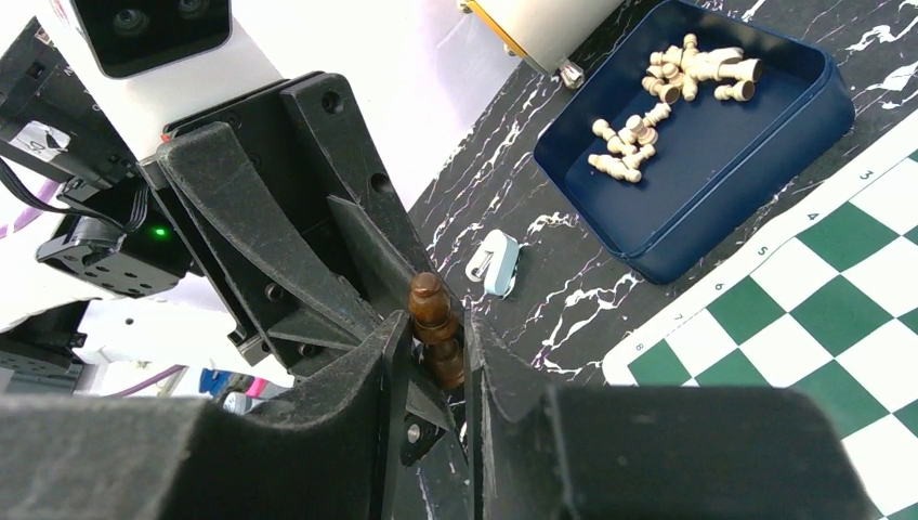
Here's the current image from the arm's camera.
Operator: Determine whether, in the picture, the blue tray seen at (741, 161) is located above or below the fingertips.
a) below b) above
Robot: b
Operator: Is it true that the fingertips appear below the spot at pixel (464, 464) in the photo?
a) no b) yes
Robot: a
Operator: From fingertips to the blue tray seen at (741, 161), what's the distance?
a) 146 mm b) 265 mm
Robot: b
